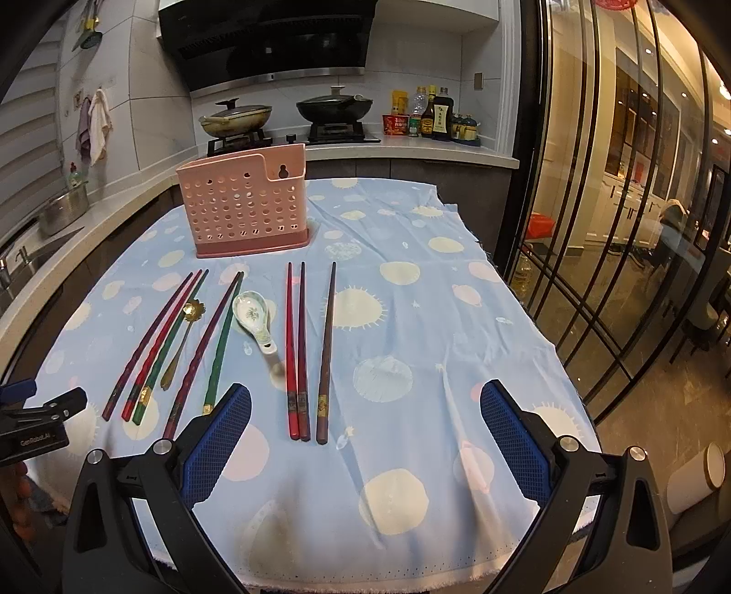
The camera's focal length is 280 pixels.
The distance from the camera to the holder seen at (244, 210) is 0.35 m.
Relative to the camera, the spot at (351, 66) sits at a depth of 0.99 m.
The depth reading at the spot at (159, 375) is 0.22 m.
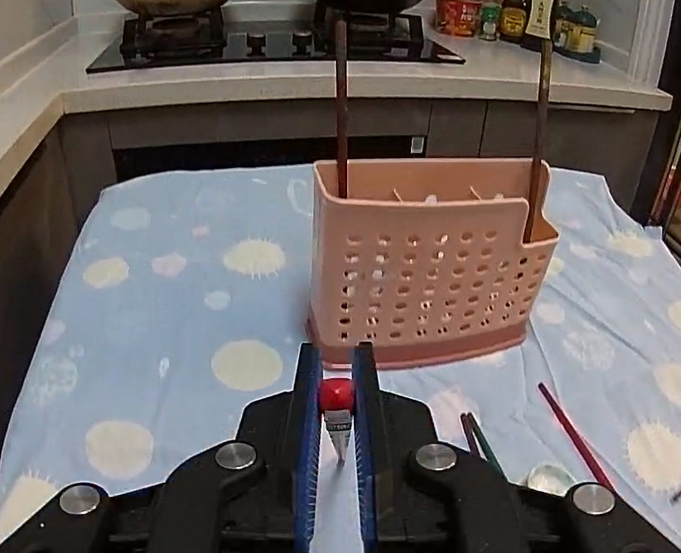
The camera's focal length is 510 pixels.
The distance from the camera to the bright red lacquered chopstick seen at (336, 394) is 0.13 m.
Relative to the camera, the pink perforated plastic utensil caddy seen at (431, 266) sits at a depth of 0.34 m.
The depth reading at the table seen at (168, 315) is 0.42 m.
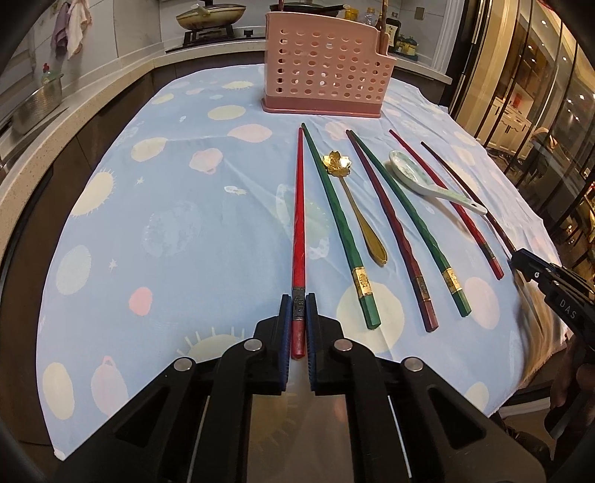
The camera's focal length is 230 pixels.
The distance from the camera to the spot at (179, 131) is 0.23 m.
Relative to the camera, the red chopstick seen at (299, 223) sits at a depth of 0.16 m.
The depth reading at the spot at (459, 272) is 0.15 m.
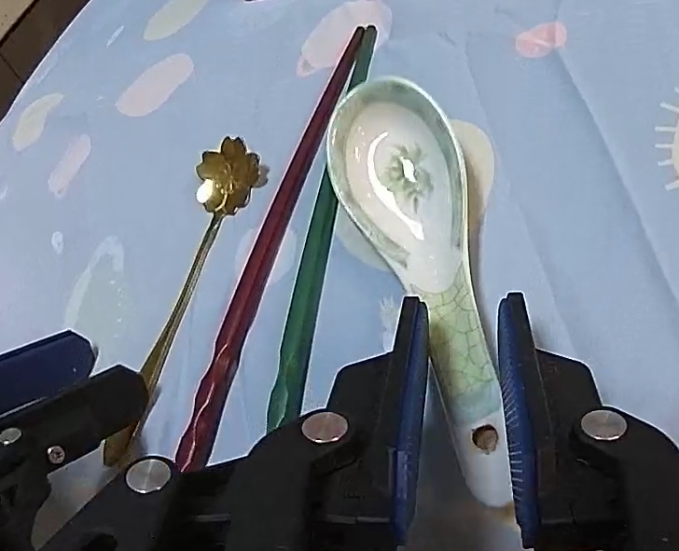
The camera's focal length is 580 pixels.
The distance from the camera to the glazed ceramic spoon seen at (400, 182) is 0.16 m.
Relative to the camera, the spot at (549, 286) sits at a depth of 0.14 m.
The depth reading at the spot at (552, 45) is 0.18 m.
